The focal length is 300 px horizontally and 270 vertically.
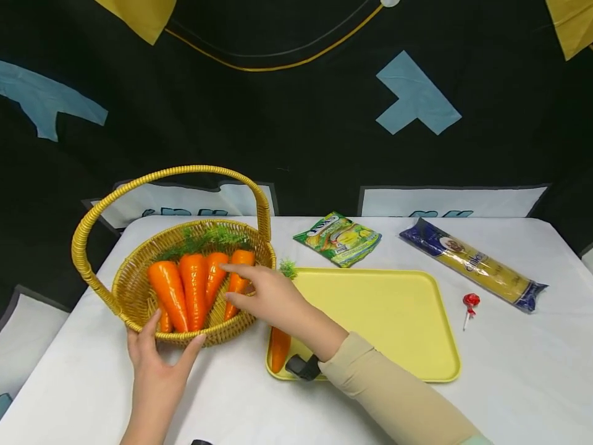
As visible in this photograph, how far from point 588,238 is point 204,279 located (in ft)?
2.510

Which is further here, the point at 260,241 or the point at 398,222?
the point at 398,222

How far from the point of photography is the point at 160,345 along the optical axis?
51.3cm

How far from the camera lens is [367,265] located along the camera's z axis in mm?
600

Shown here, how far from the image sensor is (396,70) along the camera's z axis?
43.7 centimetres

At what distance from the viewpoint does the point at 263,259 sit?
1.922ft

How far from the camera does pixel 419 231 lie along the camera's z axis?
0.635 metres

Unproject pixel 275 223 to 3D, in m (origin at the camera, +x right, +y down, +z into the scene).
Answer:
(-0.047, 0.002, 0.720)

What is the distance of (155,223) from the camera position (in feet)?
2.363

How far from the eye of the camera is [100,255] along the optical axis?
0.653 m

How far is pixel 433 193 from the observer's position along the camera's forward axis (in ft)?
2.197

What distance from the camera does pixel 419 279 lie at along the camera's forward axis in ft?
1.837

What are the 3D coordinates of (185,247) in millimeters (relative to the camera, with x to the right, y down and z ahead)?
(-208, 54, 603)

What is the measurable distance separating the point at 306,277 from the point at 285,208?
0.717 feet

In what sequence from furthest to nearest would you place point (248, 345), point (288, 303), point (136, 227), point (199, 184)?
point (136, 227)
point (199, 184)
point (248, 345)
point (288, 303)

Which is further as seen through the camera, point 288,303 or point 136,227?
point 136,227

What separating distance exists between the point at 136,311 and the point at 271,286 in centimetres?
27.0

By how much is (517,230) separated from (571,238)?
10.2cm

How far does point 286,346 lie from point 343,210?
0.367 metres

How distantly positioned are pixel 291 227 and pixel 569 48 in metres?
0.584

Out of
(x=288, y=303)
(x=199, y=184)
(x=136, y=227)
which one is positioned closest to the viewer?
(x=288, y=303)

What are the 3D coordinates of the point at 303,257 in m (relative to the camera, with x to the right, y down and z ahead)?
(0.016, 0.082, 0.626)

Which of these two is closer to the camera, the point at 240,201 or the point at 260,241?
the point at 260,241
